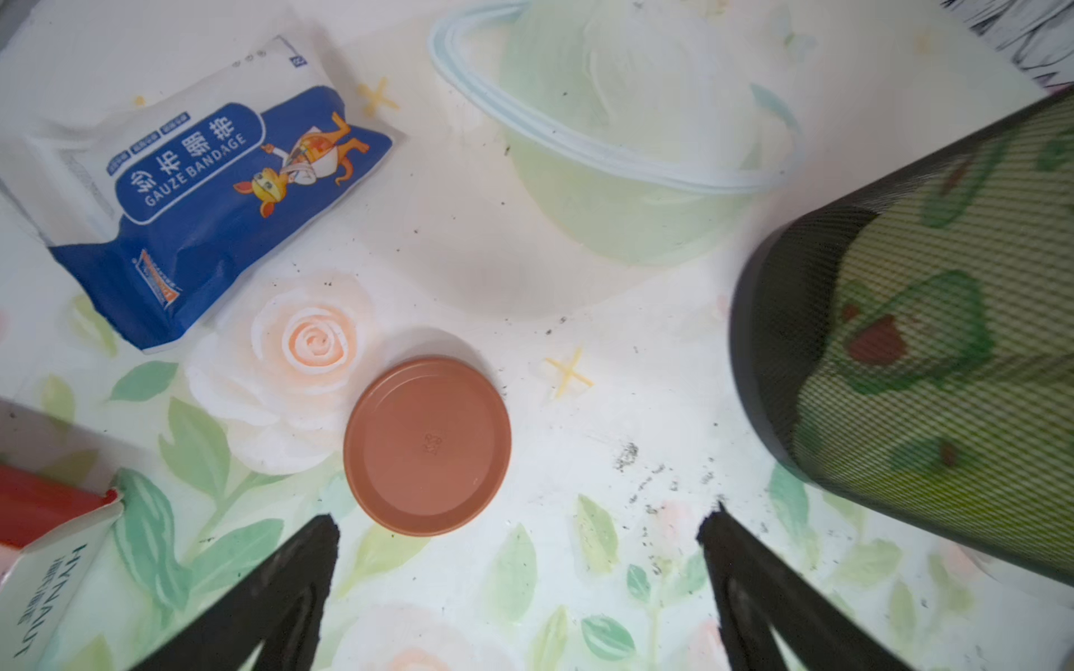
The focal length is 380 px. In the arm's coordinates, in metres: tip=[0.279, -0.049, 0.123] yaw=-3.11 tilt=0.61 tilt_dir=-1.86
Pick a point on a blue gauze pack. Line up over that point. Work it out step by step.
Blue gauze pack: at (199, 180)
Going straight down, the gripper lands at: (485, 454)
Offset right in the picture ~ -0.121 m
Offset up in the picture ~ 0.114 m
Picture right, in the arm's axes = (cos(yaw), sin(yaw)) = (cos(-3.11), sin(-3.11)) = (-1.000, -0.032)
Picture up, in the arm's axes = (-sin(yaw), cos(yaw)) = (0.032, -1.000)
Move = offset right * picture right + offset up * picture up = -0.121 * (-1.000, -0.032) + 0.114 * (0.032, -1.000) = (0.125, -0.110) m
Target = tip + move = (0.279, -0.049) + (0.125, -0.110) = (0.404, -0.159) m
Distance to move = sqrt(0.125**2 + (-0.110)**2) = 0.167 m
Lined up before moving (within 0.02 m)? 0.167 >= 0.02, so no
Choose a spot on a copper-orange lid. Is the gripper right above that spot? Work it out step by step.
Copper-orange lid: at (427, 441)
Going straight down, the gripper lands at: (485, 454)
Offset right in the picture ~ -0.028 m
Offset up in the picture ~ 0.007 m
Picture right, in the arm's axes = (cos(yaw), sin(yaw)) = (cos(-3.11), sin(-3.11)) = (-1.000, -0.032)
Picture up, in the arm's axes = (-sin(yaw), cos(yaw)) = (0.032, -1.000)
Move = offset right * picture right + offset up * picture up = -0.028 * (-1.000, -0.032) + 0.007 * (0.032, -1.000) = (0.028, -0.006) m
Target = tip + move = (0.279, -0.049) + (0.028, -0.006) = (0.307, -0.055) m
Distance to move = sqrt(0.028**2 + (-0.006)**2) = 0.029 m
Lined up (within 0.02 m)? 0.029 >= 0.02, so no
